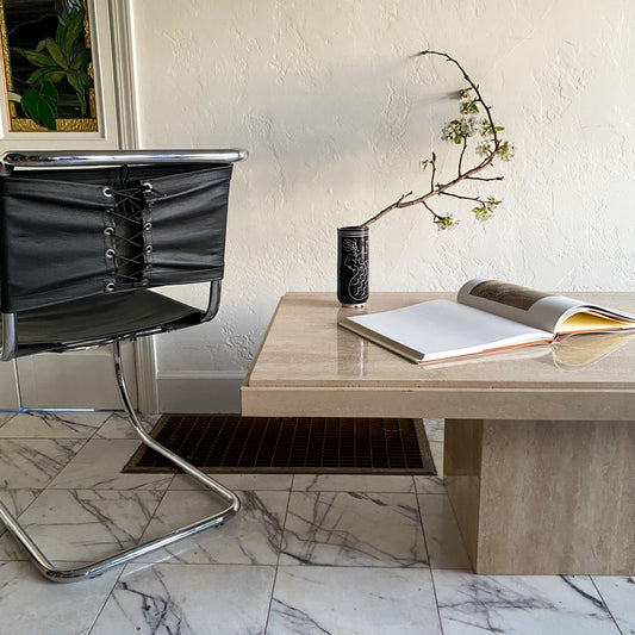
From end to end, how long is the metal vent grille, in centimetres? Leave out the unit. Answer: 77
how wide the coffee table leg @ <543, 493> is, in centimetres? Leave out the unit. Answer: 40
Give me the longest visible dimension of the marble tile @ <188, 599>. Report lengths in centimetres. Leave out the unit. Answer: 33
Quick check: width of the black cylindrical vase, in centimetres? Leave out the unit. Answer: 7
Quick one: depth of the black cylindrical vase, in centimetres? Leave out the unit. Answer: 246
